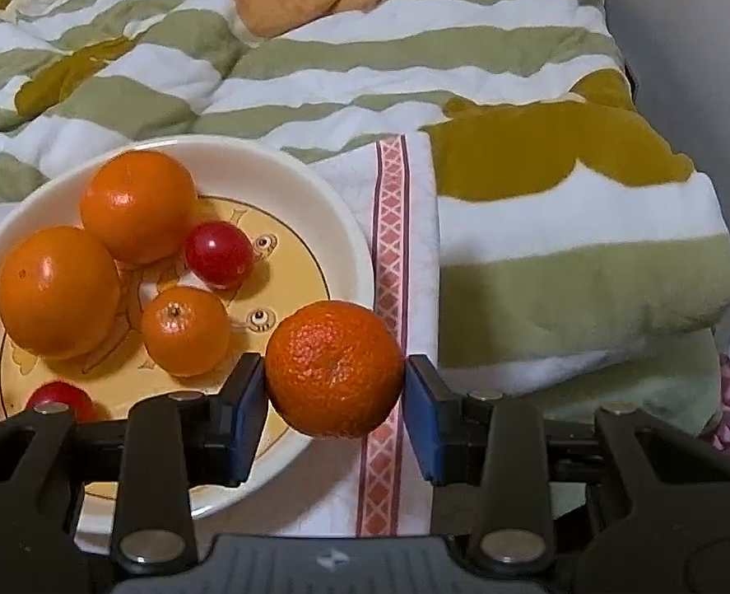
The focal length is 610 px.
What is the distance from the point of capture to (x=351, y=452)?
0.233 meters

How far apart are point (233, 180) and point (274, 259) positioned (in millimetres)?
50

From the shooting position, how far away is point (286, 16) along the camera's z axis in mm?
733

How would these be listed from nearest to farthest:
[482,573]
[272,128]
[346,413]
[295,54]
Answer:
[482,573] < [346,413] < [272,128] < [295,54]

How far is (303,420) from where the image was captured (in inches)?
5.25

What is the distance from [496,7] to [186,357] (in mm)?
651

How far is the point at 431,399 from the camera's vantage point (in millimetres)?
114

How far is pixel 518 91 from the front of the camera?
61.9 cm

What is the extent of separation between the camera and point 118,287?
9.78 inches

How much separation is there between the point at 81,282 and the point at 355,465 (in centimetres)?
13.1

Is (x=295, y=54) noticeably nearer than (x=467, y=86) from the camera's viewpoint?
No

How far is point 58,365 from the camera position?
0.847ft

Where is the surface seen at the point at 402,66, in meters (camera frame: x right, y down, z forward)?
(0.044, -0.261, 0.667)

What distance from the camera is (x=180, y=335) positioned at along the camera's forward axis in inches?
9.22

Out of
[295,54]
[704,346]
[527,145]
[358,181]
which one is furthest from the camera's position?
[295,54]

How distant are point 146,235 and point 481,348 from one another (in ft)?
0.826

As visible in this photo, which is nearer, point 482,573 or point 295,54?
point 482,573

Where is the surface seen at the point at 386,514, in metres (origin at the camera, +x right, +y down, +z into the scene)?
(0.008, 0.078, 0.211)

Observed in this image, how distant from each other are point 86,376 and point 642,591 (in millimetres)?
254

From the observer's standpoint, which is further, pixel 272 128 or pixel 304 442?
pixel 272 128

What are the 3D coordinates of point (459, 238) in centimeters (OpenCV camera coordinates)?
(6.8, -4.1, 43.6)

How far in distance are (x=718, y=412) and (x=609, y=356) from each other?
0.713 feet

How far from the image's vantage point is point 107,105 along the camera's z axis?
59.7 centimetres
